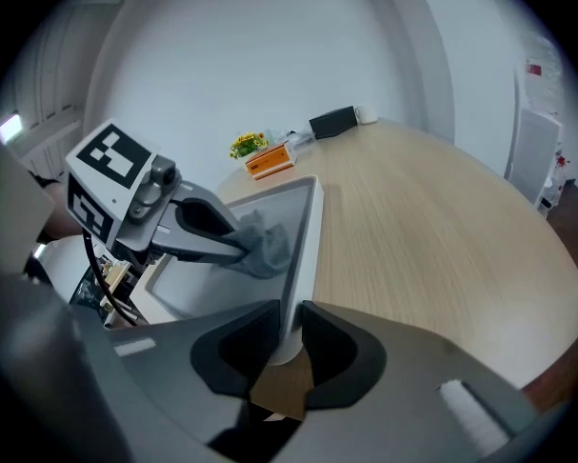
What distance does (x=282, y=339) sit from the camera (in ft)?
0.315

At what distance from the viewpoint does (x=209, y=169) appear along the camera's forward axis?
102.9 centimetres

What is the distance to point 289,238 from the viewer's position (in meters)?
0.178

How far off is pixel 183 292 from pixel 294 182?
26.1 cm

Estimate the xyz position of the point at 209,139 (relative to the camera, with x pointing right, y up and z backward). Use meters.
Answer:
(-0.571, 0.658, -0.860)

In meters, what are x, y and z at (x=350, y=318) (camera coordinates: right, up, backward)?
(0.036, -0.052, -0.073)

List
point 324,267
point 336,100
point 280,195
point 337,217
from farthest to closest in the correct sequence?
1. point 336,100
2. point 280,195
3. point 337,217
4. point 324,267

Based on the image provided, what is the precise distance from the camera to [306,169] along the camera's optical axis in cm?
37.4

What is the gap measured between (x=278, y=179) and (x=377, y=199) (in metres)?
0.294

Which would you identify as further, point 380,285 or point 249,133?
point 249,133

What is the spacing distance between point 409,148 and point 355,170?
0.515ft

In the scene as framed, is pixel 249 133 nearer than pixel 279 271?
No

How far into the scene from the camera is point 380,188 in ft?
0.632

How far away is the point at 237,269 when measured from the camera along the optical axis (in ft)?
0.546

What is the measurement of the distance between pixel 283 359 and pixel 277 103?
101.4cm

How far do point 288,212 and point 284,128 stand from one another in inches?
31.47

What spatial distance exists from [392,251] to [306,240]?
0.288 ft

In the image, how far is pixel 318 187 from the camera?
0.218 meters

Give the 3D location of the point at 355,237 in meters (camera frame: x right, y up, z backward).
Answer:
(0.076, -0.007, -0.154)

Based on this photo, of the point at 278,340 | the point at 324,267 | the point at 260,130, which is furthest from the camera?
the point at 260,130

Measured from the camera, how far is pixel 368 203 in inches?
7.18

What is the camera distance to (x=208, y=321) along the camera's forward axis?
0.063 m
